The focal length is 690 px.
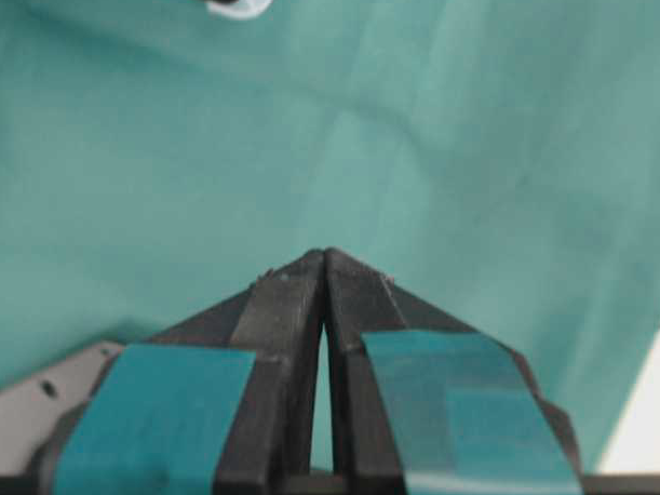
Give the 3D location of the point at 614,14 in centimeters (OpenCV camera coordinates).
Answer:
(19.0, -15.6, 46.0)

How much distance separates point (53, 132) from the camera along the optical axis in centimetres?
40.8

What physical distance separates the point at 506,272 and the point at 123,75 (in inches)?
13.16

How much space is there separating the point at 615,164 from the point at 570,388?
41.6 cm

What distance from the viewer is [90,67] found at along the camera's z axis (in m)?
0.407

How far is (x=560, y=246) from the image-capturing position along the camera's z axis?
0.478 metres

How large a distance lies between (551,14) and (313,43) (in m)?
0.160

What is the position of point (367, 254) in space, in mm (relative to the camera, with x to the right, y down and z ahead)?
(25, 5, 454)

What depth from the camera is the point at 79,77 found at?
0.406m

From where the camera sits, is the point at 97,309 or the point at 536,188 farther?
the point at 536,188

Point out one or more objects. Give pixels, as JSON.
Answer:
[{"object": "grey metal plate", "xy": [28, 401]}]

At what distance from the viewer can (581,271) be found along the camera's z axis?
48.4 cm

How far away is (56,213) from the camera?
0.415 m

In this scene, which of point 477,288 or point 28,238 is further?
point 28,238

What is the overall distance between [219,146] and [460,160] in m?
0.158

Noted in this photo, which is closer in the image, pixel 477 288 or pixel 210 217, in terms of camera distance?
pixel 477 288

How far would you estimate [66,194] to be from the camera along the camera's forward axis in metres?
0.414

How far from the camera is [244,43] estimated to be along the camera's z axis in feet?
1.379
